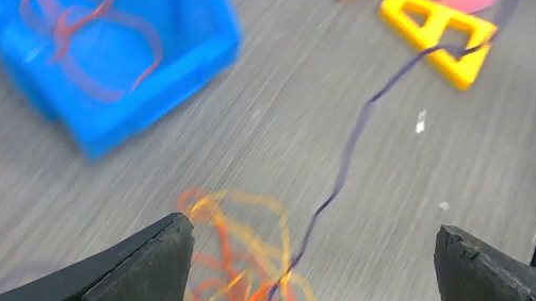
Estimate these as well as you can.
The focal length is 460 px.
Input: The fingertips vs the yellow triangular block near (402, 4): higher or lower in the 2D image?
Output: lower
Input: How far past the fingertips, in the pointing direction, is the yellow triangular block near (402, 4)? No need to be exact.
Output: 15 inches
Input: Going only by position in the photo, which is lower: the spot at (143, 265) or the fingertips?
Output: the spot at (143, 265)
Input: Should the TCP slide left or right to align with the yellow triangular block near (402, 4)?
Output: right
